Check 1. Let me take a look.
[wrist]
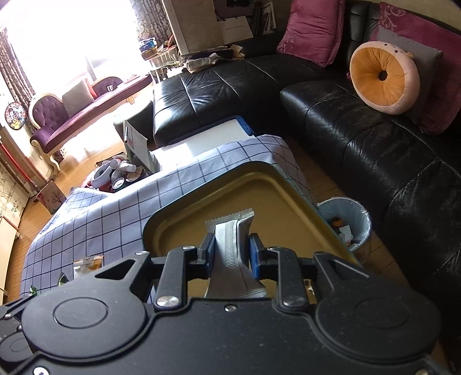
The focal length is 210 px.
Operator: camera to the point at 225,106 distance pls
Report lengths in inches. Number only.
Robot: 42.6
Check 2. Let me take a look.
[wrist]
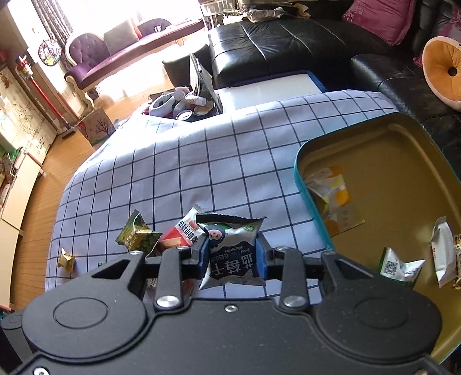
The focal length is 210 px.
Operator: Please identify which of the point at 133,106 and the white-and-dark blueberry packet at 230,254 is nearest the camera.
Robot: white-and-dark blueberry packet at 230,254
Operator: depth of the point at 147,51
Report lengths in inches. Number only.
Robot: 69.7
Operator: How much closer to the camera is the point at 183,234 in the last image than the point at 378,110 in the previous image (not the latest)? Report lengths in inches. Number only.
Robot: 19.9
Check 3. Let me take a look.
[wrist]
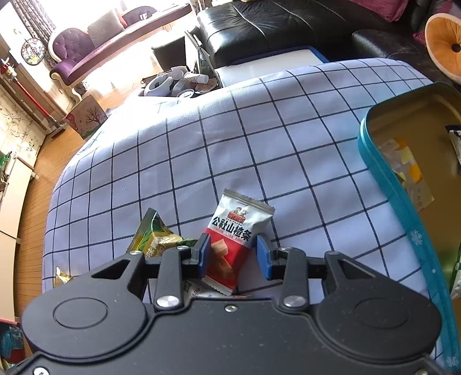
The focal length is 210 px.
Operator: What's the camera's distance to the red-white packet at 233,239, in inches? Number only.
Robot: 5.7
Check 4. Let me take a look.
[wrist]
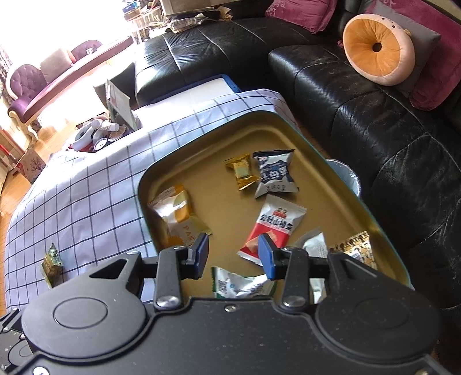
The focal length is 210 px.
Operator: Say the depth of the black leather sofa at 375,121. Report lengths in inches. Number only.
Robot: 23.7
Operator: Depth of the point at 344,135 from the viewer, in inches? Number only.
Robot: 28.1
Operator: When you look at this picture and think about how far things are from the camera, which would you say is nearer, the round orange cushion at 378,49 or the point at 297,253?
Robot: point at 297,253
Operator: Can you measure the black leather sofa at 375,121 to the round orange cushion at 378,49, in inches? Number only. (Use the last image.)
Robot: 16.4
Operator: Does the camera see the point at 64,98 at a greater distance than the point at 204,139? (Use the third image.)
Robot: Yep
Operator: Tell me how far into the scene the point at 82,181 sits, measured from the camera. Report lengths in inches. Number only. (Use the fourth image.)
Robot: 11.7
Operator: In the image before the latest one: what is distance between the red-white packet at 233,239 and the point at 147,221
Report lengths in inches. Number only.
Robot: 3.5
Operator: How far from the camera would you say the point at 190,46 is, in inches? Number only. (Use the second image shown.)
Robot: 61.7
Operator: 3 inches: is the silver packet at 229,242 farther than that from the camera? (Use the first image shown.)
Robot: Yep
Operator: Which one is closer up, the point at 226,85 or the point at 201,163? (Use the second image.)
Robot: point at 201,163
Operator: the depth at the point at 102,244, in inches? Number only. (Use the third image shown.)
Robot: 8.0
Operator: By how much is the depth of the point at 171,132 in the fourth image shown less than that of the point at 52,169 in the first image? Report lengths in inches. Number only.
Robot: 68.8
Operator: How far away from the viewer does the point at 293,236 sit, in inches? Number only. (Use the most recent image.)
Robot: 9.0
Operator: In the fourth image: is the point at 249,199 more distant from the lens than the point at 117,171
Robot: Nope
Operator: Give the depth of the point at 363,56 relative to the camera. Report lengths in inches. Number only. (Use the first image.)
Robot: 27.6
